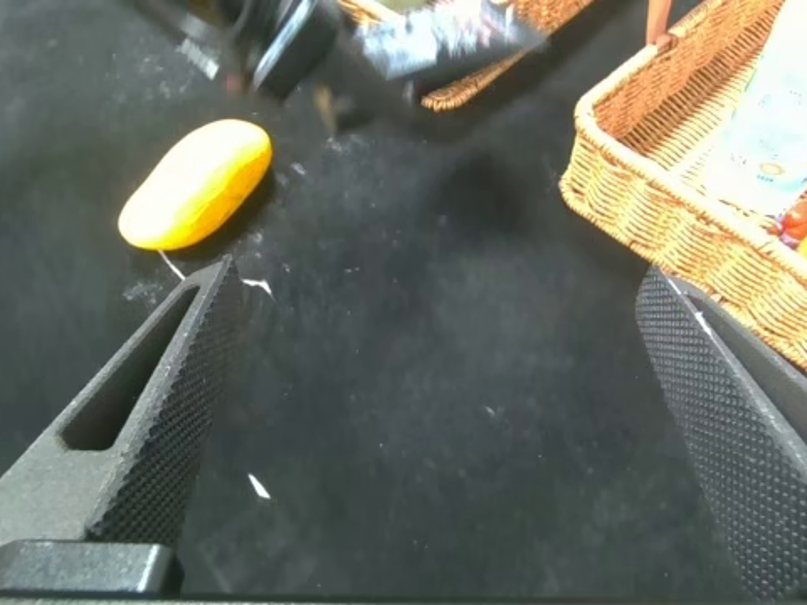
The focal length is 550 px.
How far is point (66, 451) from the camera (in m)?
0.080
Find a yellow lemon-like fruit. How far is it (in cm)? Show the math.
Location: (205, 177)
Endpoints: (140, 247), (253, 125)
Size in pixels = sqrt((253 - 140)^2 + (247 - 125)^2) = 166 px
Real size ≈ 11.7 cm
Distance = focal length * real size / size in pixels = 550 * 11.7 / 166 = 38.8 cm
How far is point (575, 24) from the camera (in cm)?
46.3
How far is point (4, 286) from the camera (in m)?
0.395
